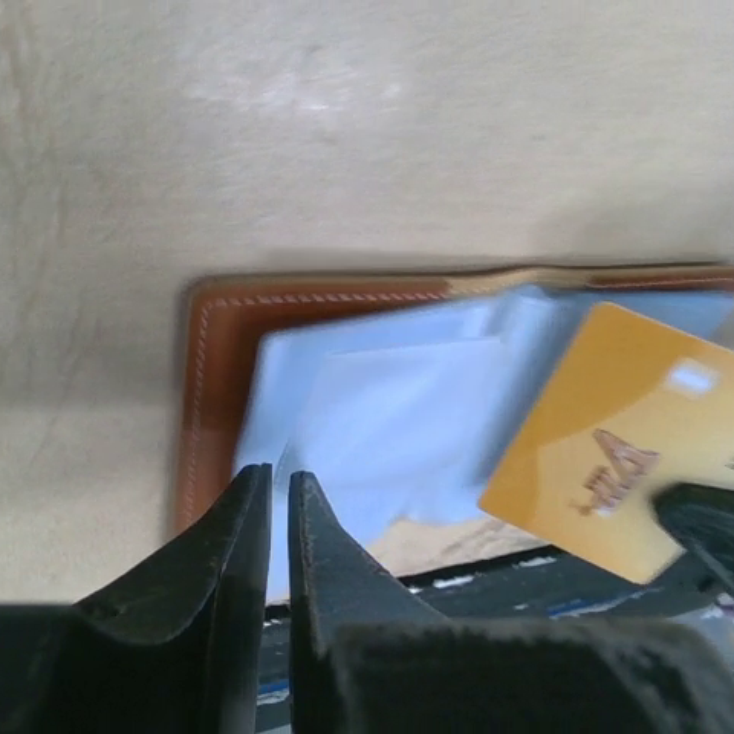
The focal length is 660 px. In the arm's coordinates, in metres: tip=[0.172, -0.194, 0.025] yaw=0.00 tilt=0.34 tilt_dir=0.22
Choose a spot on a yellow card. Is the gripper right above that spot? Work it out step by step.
Yellow card: at (662, 412)
Where the gripper would land: (259, 428)
Error right in the image: about 0.093 m
Error up in the image: about 0.005 m
Image right, in the arm's axes = (cos(yaw), sin(yaw)) = (cos(0.00), sin(0.00)) = (1.000, 0.000)
Image up, in the arm's axes = (-sin(yaw), cos(yaw)) = (0.000, 1.000)
Move = error right * image right + error up * image up = 0.093 * (1.000, 0.000) + 0.005 * (0.000, 1.000) = (0.093, 0.005) m
Goal = tip + move = (0.172, -0.194) + (0.093, 0.005) = (0.265, -0.189) m
Distance to move = sqrt(0.093^2 + 0.005^2) = 0.093 m
Lined up (within 0.02 m)? 0.093 >= 0.02, so no
